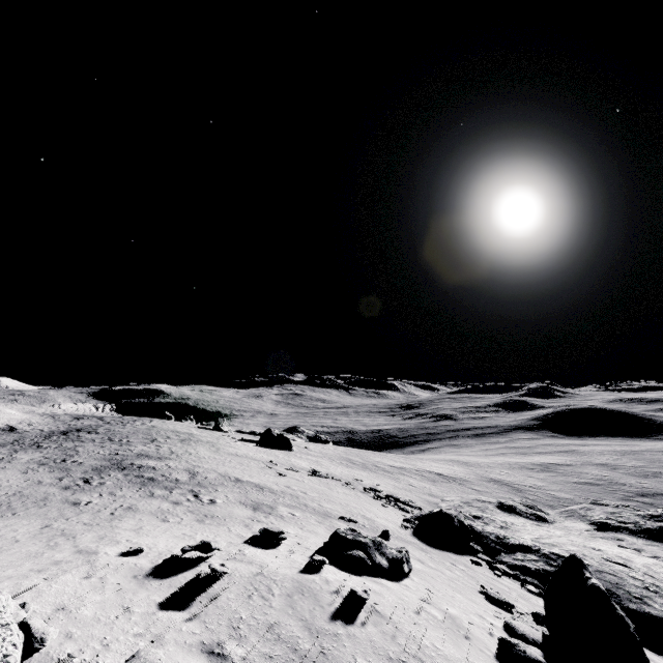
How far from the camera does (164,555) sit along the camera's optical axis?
9.54m

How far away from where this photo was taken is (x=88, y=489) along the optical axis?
1881cm

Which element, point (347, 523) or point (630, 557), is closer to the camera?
point (347, 523)

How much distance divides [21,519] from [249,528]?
9230mm

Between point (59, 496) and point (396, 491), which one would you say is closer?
point (59, 496)

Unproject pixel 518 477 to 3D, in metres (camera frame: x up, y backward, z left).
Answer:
(-24.67, -56.19, -31.69)

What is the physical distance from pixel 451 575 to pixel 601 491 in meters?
50.3

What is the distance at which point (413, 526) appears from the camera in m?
22.4

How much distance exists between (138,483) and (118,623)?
56.4 feet

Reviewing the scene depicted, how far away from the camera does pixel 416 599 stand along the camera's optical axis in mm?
9758

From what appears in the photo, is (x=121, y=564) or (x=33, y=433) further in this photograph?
(x=33, y=433)

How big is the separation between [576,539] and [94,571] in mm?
30941

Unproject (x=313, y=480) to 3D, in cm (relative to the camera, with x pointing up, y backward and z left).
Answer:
(-1397, -3116, 170)

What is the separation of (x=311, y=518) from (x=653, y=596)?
17506 mm

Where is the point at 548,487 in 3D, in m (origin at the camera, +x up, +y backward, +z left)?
(-23.60, -50.19, -32.86)

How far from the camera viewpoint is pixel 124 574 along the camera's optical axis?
319 inches

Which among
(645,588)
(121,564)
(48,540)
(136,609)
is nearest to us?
(136,609)

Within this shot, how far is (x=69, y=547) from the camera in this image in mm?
9766

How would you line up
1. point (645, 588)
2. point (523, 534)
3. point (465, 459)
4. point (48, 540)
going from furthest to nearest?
1. point (465, 459)
2. point (523, 534)
3. point (645, 588)
4. point (48, 540)

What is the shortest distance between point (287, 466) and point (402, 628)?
29.3 metres

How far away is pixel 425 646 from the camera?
24.3ft

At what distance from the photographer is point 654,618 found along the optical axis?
15023 mm

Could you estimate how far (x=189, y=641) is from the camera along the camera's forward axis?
6.05m
